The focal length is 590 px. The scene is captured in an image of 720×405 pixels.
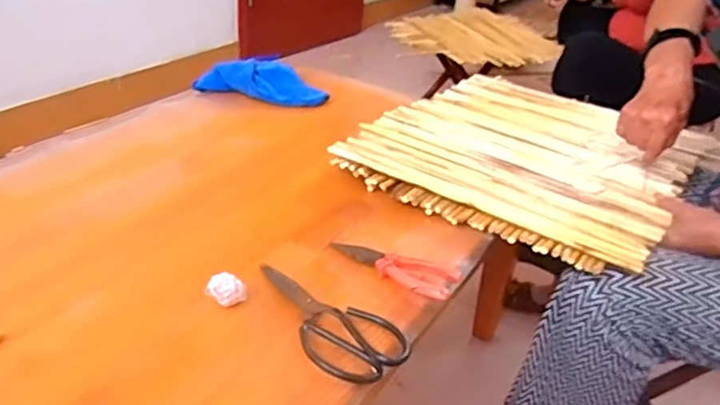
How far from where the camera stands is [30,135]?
1644mm

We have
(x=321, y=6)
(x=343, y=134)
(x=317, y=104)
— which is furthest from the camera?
(x=321, y=6)

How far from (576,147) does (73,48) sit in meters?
1.46

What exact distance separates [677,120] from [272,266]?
21.14 inches

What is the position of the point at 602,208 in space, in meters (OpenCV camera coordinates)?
(0.308, 0.009, 0.789)

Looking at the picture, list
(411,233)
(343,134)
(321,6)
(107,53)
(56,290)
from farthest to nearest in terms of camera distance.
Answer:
(321,6) → (107,53) → (343,134) → (411,233) → (56,290)

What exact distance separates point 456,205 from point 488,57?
1033mm

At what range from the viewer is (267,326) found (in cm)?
57.0

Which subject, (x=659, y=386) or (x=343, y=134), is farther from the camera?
(x=659, y=386)

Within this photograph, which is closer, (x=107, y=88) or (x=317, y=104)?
(x=317, y=104)

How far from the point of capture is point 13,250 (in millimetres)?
641

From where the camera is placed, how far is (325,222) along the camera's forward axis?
735mm

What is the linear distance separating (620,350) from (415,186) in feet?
1.06

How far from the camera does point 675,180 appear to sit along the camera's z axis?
0.88 meters

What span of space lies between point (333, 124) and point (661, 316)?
0.52 metres

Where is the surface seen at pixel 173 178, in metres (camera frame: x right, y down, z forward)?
(-0.253, -0.032, 0.773)

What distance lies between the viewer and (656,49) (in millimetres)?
845

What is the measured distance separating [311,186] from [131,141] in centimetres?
27.6

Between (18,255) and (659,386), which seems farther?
(659,386)

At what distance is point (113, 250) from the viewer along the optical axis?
0.65 metres

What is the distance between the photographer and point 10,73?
1583 mm

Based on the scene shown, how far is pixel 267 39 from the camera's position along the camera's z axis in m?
2.20

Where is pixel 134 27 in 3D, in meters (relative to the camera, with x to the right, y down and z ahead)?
(-0.700, -0.542, 1.790)
